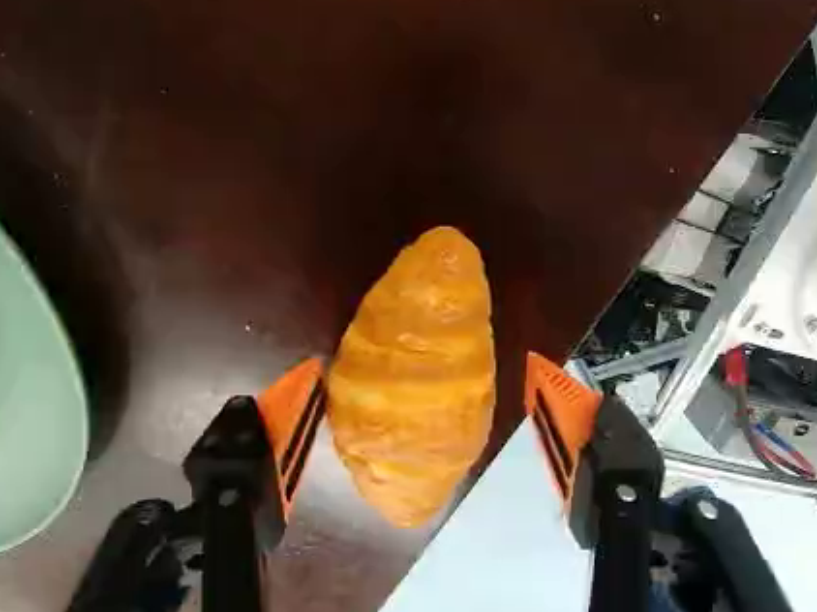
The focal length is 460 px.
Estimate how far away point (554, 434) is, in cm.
16.1
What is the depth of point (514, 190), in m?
0.175
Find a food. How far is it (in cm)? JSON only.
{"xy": [411, 386], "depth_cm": 16.2}
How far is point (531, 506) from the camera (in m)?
1.286
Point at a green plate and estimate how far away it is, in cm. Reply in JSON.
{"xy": [2, 473], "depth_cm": 21.8}
